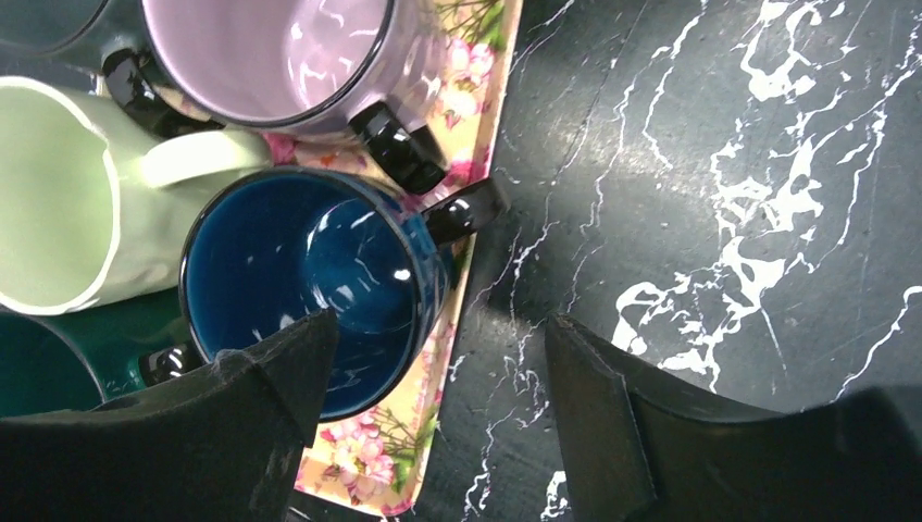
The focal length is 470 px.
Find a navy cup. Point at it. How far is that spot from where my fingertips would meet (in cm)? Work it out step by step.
Where the fingertips would meet: at (436, 321), depth ≈ 14.9 cm
Navy cup: at (309, 241), depth ≈ 21.2 cm
Forward = object depth - fingertip depth = 21.2 - 14.9 = 6.3 cm
Right of the fingertips ≈ -6.1 cm
Down from the fingertips ≈ -2.8 cm
Total distance = √(forward² + right² + down²) = √(6.3² + (-6.1)² + (-2.8)²) = 9.2 cm
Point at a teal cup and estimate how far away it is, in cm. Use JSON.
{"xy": [87, 356], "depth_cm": 18.3}
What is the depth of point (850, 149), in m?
0.20
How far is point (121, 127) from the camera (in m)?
0.17
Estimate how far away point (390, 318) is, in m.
0.23
